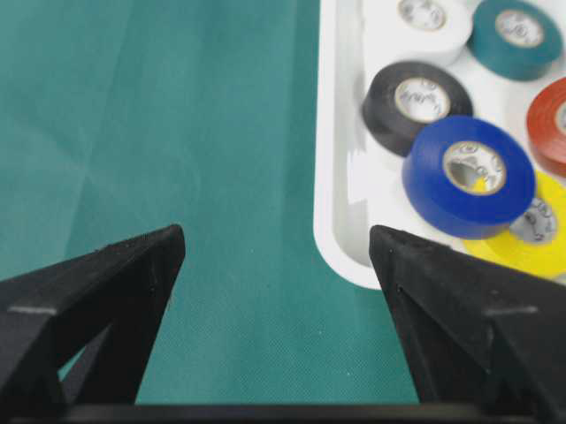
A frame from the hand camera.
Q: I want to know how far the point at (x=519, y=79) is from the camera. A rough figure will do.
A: 0.43 meters
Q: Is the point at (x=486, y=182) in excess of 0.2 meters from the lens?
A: yes
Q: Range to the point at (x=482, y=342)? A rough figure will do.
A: 0.09 meters
